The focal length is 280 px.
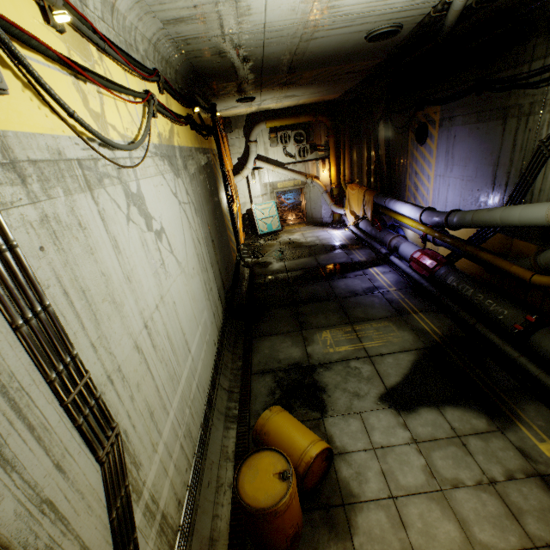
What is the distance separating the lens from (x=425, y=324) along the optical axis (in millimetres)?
7723

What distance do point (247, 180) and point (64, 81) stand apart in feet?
52.1

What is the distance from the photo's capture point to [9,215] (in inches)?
70.7

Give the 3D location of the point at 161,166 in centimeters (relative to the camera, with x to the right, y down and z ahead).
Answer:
(-194, -185, 469)

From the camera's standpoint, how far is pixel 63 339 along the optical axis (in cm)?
205

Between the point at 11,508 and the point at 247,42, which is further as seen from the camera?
the point at 247,42

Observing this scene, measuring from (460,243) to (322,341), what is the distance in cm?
495

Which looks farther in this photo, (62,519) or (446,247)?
(446,247)

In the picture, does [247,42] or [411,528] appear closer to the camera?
[411,528]

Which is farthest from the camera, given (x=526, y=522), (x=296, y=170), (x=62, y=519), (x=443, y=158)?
(x=296, y=170)

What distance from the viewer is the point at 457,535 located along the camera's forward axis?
369cm

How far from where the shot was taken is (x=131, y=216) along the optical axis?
3416 mm

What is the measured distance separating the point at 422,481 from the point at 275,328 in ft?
16.6

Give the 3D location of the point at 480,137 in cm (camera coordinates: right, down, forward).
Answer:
(599, -402, 801)

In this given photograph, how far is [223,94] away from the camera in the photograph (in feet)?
34.1

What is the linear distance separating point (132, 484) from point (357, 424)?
408cm

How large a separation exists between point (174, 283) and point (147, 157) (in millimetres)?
1962

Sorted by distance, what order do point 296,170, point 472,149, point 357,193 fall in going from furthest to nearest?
1. point 296,170
2. point 357,193
3. point 472,149

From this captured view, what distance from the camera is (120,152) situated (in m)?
3.38

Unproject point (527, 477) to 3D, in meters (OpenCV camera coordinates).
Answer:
(3.82, 3.07, 4.17)

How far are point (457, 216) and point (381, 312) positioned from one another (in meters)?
3.43

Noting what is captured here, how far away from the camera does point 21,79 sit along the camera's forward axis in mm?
2062

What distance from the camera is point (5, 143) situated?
1850 millimetres
